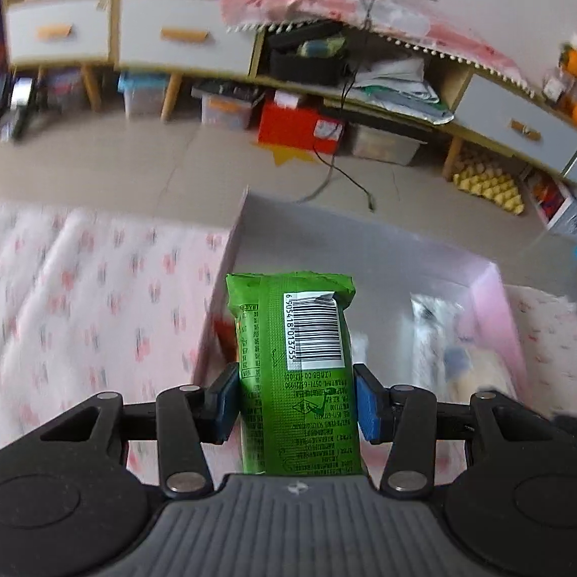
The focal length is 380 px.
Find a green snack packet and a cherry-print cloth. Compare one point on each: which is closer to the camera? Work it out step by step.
Green snack packet: pixel (300, 423), depth ≈ 11.9 cm
Cherry-print cloth: pixel (26, 311), depth ≈ 23.5 cm
Depths: 11.9 < 23.5
Closer: green snack packet
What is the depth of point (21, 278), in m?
0.249
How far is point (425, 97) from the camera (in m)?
0.854
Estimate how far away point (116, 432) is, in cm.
7.5
